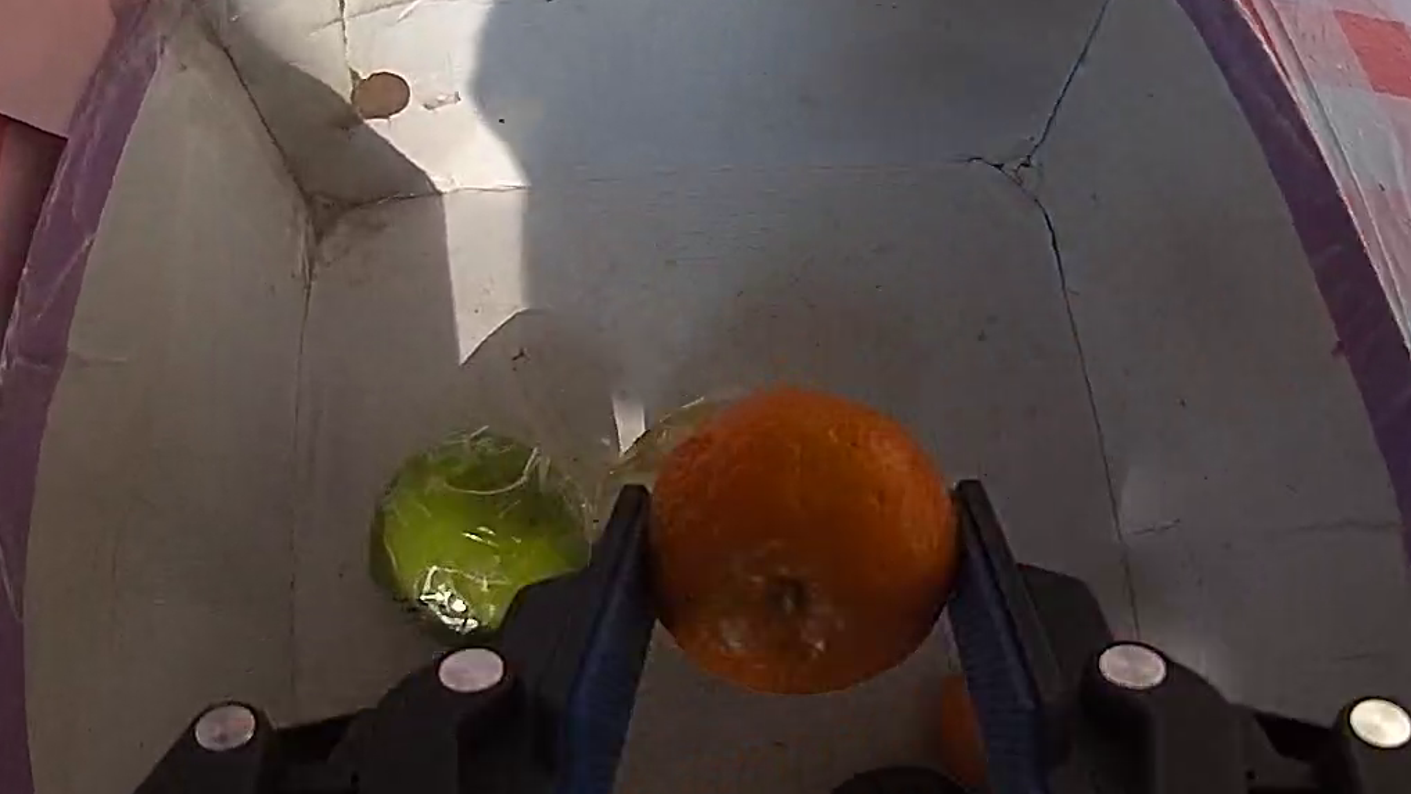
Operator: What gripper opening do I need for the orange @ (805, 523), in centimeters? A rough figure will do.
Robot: About 4 cm
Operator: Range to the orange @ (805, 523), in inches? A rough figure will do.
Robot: About 4 in
